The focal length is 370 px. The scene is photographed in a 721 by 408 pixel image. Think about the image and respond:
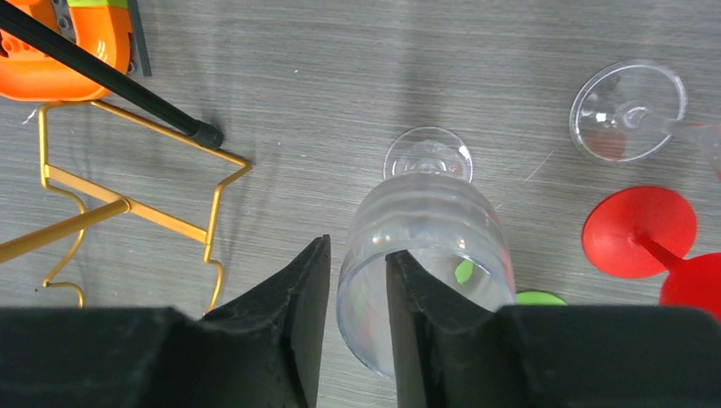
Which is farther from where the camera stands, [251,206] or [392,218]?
[251,206]

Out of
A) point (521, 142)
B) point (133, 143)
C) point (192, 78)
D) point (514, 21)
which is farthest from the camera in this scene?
point (133, 143)

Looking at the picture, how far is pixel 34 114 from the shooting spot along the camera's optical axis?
32.5 centimetres

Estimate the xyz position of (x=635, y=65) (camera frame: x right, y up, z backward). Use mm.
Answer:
(175, 89, -233)

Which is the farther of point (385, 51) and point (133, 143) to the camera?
point (133, 143)

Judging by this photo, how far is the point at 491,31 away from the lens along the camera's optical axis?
242 mm

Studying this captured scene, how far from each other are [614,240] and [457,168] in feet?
0.42

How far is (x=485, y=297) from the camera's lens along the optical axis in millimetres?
124

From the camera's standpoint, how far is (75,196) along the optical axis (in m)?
0.34

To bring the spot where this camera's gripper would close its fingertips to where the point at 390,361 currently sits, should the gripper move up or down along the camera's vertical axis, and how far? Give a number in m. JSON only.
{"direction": "down", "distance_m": 0.040}

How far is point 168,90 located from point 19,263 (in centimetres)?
28.3

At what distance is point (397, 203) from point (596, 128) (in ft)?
0.67

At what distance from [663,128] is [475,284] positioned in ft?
0.70

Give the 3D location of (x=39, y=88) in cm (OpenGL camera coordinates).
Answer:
(-25.1, 9.0, -28.2)

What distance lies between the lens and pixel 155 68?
11.45 inches

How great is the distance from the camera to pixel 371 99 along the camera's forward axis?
27.1 centimetres

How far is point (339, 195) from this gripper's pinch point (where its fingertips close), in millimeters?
156

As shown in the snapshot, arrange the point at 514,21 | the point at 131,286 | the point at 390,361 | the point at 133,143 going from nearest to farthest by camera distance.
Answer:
the point at 390,361 < the point at 514,21 < the point at 133,143 < the point at 131,286

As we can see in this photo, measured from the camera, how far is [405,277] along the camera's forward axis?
0.10 metres

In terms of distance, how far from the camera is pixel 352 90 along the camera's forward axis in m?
0.27

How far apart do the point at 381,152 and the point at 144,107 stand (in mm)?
166

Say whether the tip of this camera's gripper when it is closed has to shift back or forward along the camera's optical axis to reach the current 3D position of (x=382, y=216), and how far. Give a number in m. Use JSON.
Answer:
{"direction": "back", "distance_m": 0.027}

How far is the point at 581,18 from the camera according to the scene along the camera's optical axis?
0.23 metres

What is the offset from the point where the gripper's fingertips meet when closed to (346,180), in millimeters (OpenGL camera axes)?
(-10, 37, -148)

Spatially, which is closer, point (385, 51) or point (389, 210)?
point (389, 210)

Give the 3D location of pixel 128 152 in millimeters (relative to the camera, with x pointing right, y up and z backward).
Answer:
(-207, 47, -323)

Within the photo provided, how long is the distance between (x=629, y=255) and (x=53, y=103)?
468 millimetres
